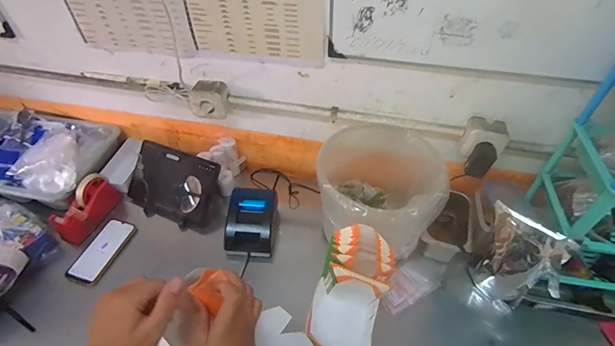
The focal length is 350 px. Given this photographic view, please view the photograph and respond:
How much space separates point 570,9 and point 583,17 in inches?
1.10

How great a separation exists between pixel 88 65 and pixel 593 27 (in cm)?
109.4

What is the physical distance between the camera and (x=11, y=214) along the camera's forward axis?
2.890ft

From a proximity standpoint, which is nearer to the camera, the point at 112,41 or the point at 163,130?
the point at 112,41

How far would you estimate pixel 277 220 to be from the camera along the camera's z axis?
0.935m

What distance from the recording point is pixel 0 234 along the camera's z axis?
822 millimetres

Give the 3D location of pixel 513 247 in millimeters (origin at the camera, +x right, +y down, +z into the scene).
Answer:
(422, 152, 721)

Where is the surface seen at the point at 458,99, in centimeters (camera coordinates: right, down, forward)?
(31.9, -15.4, 74.6)

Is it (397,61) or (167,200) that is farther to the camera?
(167,200)

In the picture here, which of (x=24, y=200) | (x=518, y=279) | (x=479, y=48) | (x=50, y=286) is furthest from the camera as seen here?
(x=24, y=200)

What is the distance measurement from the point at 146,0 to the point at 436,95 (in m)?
0.638

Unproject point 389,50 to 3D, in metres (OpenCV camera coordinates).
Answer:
(0.162, -0.241, 0.695)

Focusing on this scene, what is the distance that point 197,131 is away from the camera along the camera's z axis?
3.277 ft

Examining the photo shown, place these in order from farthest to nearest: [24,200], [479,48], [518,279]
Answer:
[24,200]
[518,279]
[479,48]

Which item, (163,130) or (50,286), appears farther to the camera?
(163,130)

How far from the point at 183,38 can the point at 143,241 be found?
0.515 m

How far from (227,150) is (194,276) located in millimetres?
549

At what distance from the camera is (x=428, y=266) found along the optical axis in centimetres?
85.2

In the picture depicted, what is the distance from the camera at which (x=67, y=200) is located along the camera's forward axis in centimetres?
89.2

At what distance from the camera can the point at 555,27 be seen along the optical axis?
0.604 meters

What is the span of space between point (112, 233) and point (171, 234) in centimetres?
13.9

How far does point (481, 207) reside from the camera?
2.694ft

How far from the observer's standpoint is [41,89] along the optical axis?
1.034 meters
